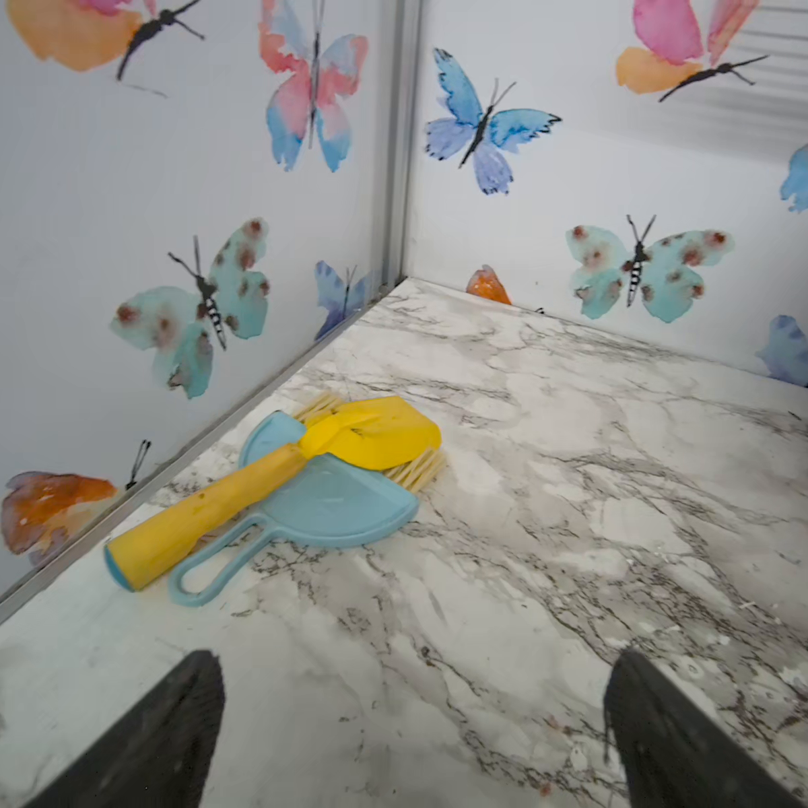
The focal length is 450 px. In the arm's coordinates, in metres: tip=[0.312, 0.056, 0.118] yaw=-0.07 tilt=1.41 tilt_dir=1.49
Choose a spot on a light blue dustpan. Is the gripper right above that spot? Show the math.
Light blue dustpan: pixel (316, 462)
Where the gripper would land: below the image
Error right in the image ≈ -0.049 m
Error up in the image ≈ 0.167 m
Image right, in the arm's axes = (cos(yaw), sin(yaw)) = (cos(-0.07), sin(-0.07)) = (0.998, -0.070)
Image up, in the arm's axes = (-sin(yaw), cos(yaw)) = (0.070, 0.998)
Move = error right × image right + error up × image up = -0.049 × (0.998, -0.070) + 0.167 × (0.070, 0.998) = (-0.037, 0.170) m
Goal = tip + move = (0.312, 0.056) + (-0.037, 0.170) = (0.275, 0.226) m
Distance to move = √((-0.037)² + 0.170²) = 0.174 m
Lined up (within 0.02 m)? 0.174 ≥ 0.02, so no
